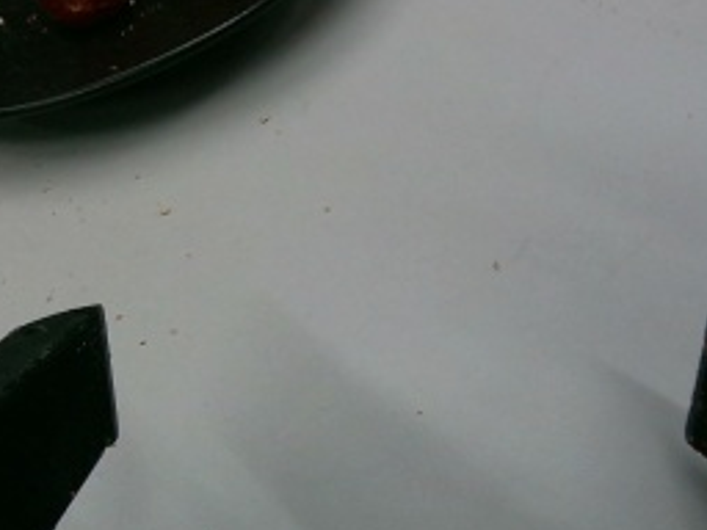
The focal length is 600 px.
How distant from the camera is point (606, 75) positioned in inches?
6.23

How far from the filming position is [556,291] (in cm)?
12.4

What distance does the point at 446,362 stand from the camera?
0.12 metres

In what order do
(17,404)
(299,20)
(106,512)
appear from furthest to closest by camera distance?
1. (299,20)
2. (106,512)
3. (17,404)

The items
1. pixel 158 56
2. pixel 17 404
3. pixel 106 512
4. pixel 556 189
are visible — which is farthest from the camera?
pixel 158 56

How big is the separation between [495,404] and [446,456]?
14 mm

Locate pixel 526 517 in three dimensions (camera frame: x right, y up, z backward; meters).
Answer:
(0.029, -0.043, -0.100)

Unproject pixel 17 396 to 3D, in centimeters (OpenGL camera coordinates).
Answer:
(-3.7, -1.4, -6.5)

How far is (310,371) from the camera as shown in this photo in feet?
0.41

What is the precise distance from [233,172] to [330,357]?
0.214 feet

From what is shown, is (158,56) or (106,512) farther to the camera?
(158,56)

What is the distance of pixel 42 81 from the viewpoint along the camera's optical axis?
0.18 meters

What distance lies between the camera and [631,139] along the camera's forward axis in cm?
14.4

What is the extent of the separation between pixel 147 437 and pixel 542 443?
0.256 feet

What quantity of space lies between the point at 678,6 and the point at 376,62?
0.08 metres

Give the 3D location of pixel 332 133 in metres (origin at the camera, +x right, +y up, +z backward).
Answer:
(-0.006, 0.036, -0.165)

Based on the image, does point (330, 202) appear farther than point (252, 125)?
No

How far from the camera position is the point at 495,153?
150 mm

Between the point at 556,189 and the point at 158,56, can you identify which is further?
the point at 158,56

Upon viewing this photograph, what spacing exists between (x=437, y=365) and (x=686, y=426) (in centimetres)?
4.5

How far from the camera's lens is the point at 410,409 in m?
0.12

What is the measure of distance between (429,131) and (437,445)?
0.276 ft

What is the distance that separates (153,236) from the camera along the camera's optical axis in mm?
156
